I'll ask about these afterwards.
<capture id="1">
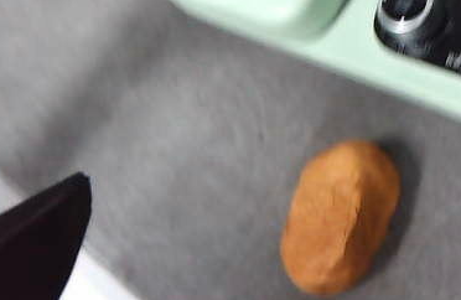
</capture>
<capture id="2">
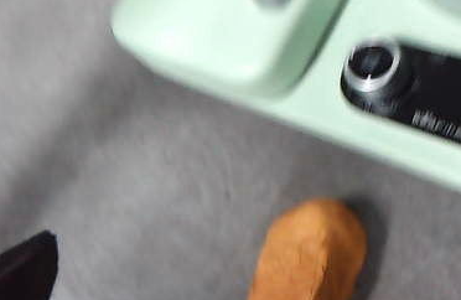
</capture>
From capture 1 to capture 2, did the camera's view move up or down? up
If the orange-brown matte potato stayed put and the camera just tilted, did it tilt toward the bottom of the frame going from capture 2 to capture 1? yes
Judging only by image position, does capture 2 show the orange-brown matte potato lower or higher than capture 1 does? lower
